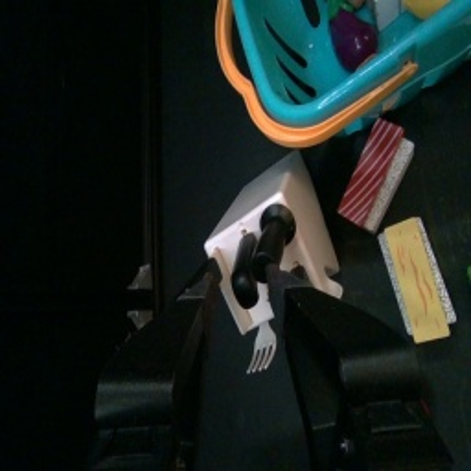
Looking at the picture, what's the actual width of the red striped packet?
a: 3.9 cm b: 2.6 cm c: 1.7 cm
a
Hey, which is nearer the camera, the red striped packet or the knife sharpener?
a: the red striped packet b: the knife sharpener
b
